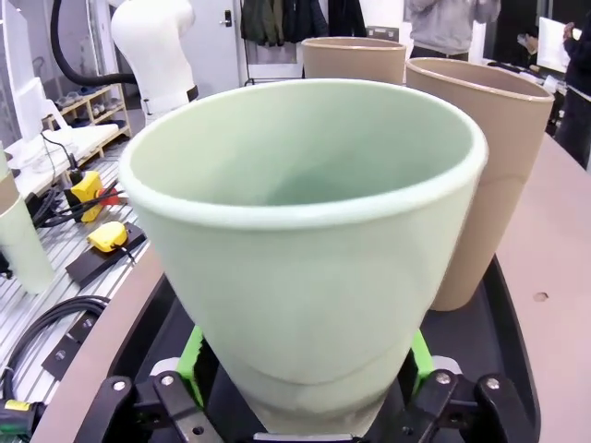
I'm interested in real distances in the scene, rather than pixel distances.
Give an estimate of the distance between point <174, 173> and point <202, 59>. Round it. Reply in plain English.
approx 432cm
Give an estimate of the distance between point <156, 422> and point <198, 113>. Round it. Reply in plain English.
approx 10cm
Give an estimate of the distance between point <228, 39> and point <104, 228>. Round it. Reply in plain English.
approx 380cm
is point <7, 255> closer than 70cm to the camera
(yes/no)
yes
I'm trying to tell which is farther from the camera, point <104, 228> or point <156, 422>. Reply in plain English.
Point <104, 228> sits farther back.
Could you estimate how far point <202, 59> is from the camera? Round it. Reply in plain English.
Looks like 369cm.
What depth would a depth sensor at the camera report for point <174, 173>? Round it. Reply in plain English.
It's roughly 9cm from the lens.
